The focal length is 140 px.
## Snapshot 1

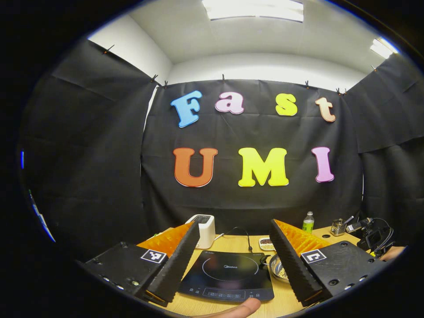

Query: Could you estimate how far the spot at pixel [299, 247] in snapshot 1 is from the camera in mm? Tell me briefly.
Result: About 68 millimetres.
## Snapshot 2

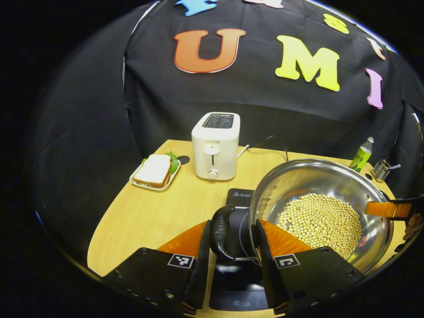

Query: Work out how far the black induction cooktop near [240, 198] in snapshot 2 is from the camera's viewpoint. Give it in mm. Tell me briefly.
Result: Approximately 280 millimetres.
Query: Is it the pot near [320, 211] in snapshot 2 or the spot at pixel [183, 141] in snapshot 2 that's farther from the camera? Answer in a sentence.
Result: It would be the spot at pixel [183, 141] in snapshot 2.
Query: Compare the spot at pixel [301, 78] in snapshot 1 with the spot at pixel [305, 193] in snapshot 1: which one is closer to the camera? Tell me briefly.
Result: Looks like the spot at pixel [305, 193] in snapshot 1.
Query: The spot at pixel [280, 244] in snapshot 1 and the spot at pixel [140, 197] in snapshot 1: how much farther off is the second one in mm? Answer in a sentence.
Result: The spot at pixel [140, 197] in snapshot 1 sits 750 millimetres further back.
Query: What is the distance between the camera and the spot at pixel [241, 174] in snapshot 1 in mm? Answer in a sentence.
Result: That's 873 millimetres.
